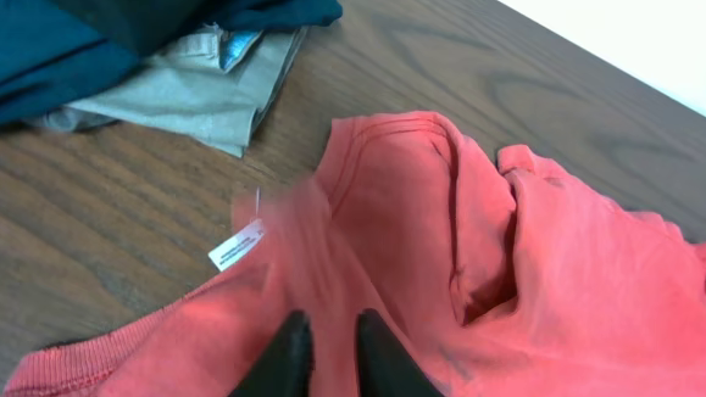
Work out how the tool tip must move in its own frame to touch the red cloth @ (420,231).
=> Right 48 mm, down 45 mm, forward 117 mm
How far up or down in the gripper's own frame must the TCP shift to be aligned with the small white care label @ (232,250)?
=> Down 40 mm
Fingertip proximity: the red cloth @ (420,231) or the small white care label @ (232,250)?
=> The small white care label
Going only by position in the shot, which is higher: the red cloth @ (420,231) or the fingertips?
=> The red cloth @ (420,231)
